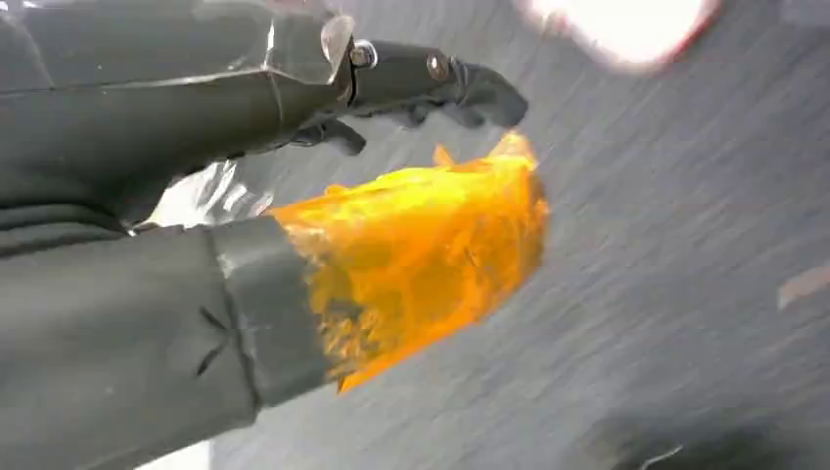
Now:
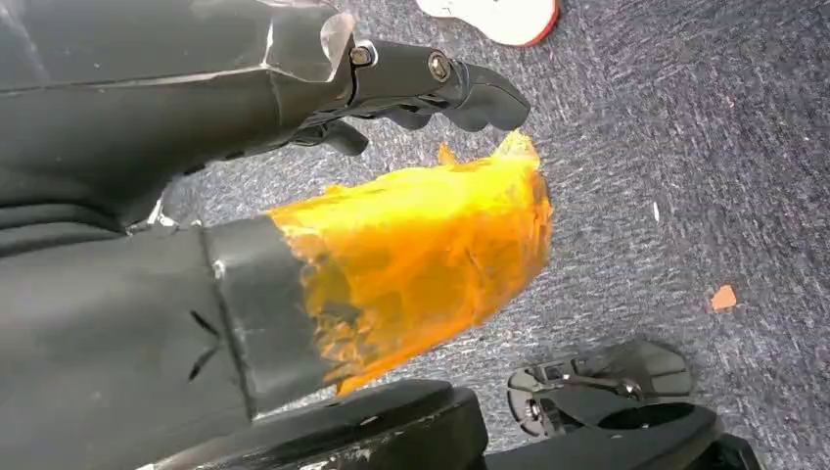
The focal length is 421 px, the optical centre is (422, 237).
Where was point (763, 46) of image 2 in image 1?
out of view
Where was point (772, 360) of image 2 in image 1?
out of view
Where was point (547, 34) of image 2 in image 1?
[682, 55]
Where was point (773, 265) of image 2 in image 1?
out of view
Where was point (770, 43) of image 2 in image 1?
out of view
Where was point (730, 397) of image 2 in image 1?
out of view
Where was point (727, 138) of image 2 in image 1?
out of view
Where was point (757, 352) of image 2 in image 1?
out of view
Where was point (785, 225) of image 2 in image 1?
out of view
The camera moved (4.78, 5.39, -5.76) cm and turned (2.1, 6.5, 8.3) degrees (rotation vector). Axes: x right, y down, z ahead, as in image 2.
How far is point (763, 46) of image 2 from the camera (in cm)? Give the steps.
Match in image 1: out of view, so can't triangulate
Depth ≈ 49.9 cm
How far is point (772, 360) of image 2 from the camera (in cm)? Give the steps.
Match in image 1: out of view, so can't triangulate
Depth ≈ 46.8 cm
